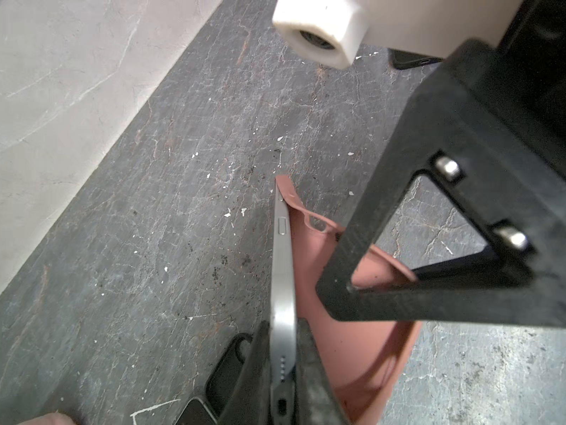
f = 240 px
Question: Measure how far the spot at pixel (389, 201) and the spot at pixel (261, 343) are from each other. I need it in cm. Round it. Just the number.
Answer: 6

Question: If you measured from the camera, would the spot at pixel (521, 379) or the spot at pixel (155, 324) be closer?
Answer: spot at pixel (521, 379)

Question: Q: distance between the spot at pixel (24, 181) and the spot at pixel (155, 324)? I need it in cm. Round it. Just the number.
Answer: 37

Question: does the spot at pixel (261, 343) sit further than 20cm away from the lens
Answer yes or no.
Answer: no

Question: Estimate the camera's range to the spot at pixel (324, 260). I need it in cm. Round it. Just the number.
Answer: 11

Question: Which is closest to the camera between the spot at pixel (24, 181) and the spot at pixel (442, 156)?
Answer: spot at pixel (442, 156)

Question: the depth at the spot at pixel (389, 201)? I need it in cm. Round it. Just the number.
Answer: 8

